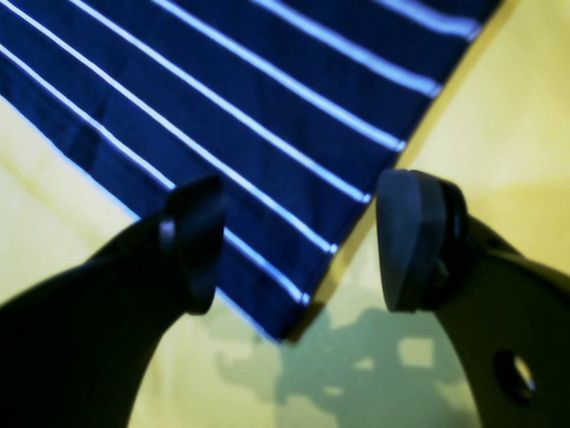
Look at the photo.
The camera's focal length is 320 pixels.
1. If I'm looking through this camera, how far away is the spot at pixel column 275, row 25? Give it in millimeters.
172mm.
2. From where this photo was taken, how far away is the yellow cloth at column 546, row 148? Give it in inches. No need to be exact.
5in.
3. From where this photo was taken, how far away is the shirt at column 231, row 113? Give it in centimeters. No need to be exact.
18cm.
